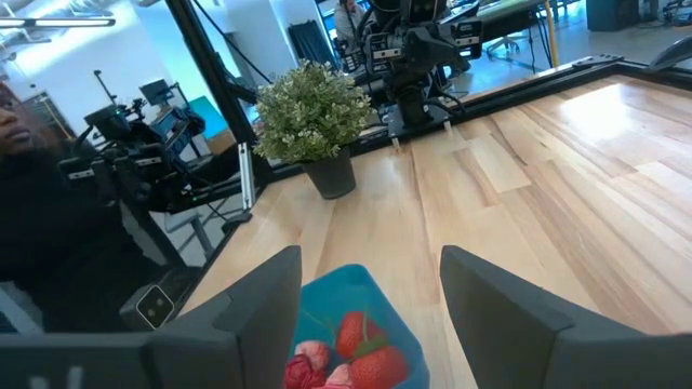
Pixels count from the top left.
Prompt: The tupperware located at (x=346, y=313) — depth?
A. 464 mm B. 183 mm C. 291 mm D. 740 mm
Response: C.

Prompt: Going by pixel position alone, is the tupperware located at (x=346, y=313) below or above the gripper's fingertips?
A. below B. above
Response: A.

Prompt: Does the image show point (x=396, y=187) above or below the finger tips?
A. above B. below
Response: A.

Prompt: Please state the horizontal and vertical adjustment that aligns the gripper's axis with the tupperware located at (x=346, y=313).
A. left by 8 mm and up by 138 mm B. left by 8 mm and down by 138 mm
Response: B.

